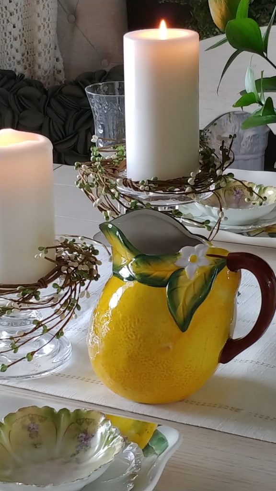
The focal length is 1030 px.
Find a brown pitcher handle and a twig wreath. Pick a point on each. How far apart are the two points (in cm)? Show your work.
Brown pitcher handle: at (265, 303), depth ≈ 92.4 cm
Twig wreath: at (191, 186), depth ≈ 99.5 cm
Difference in the image plane ≈ 12.6 cm
Depth difference = 99.5 - 92.4 = 7.1 cm
Distance = sqrt(difference in the image plane^2 + depth difference^2) = sqrt(12.6^2 + 7.1^2) = 14.5 cm
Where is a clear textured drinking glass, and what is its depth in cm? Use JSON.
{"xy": [108, 111], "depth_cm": 142.7}
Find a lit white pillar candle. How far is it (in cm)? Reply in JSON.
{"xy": [162, 103], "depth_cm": 97.8}
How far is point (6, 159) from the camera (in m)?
0.937
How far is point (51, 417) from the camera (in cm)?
88.0
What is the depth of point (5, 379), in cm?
99.5
